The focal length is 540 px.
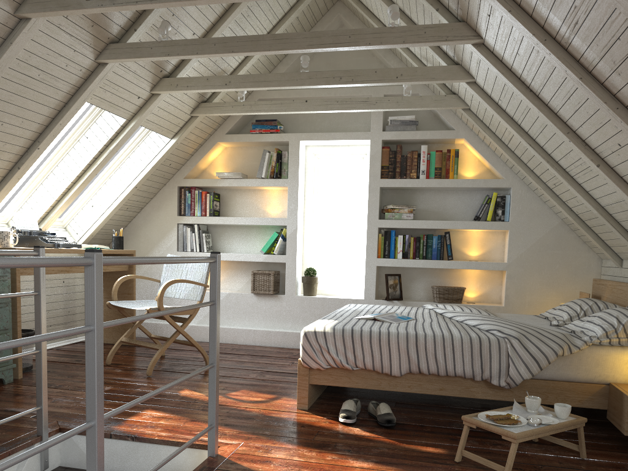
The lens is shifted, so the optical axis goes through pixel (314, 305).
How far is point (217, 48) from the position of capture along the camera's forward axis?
9.47ft

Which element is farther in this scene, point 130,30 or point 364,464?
point 130,30

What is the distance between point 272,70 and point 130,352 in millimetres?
2626

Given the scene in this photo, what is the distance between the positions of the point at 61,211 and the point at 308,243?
6.64 ft

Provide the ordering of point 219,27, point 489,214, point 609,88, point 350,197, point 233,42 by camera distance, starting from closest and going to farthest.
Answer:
point 609,88, point 233,42, point 219,27, point 489,214, point 350,197

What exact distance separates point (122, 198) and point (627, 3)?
3871mm

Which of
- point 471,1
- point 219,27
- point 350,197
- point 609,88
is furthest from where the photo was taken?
point 350,197

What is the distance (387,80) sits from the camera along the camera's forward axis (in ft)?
10.8

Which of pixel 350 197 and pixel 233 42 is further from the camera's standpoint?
pixel 350 197

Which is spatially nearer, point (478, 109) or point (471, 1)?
point (471, 1)

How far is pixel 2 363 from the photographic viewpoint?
10.4 ft

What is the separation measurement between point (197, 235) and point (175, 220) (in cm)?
24

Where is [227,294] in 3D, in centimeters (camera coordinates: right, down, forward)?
(-78, -10, 485)

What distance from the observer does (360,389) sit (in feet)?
11.0

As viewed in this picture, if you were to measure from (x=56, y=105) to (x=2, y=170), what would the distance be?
53 centimetres

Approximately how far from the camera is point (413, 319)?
10.2 feet

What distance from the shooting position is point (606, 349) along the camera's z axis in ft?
8.27

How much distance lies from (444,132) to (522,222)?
0.95 metres

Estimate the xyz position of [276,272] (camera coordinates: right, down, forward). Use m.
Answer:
(-0.33, -0.29, 4.80)

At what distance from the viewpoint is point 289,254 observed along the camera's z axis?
4.69 m

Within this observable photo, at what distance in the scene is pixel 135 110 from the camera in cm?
370

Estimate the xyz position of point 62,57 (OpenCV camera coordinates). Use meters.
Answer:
(-1.34, -1.32, 2.88)

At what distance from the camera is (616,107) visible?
6.56ft
